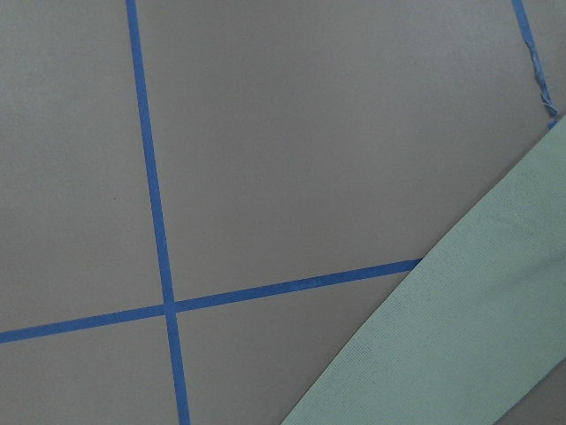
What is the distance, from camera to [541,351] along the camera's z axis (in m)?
0.376

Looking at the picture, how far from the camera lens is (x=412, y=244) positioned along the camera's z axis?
0.392 meters

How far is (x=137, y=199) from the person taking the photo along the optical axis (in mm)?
399

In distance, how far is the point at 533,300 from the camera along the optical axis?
0.382 meters

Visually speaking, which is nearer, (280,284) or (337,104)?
(280,284)

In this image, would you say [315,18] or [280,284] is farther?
[315,18]

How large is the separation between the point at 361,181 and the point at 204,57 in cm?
20.3

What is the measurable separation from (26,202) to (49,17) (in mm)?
196

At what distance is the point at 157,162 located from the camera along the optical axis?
40.5cm

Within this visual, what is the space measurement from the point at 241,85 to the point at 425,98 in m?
0.186

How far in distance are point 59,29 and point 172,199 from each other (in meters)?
0.219

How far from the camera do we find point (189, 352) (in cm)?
37.9

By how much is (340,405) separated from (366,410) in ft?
0.080

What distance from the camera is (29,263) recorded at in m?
0.391

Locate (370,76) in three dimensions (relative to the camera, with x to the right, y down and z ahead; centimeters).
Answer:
(8.9, -14.0, 41.7)

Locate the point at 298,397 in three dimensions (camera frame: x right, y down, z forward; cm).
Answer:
(1.4, 16.5, 37.3)

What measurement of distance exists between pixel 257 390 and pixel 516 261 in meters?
0.269

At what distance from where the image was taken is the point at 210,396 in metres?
0.373

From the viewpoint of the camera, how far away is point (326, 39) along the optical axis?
0.423 metres

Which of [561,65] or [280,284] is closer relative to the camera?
[280,284]

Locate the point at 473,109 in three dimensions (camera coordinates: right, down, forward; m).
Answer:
(0.190, -0.106, 0.412)
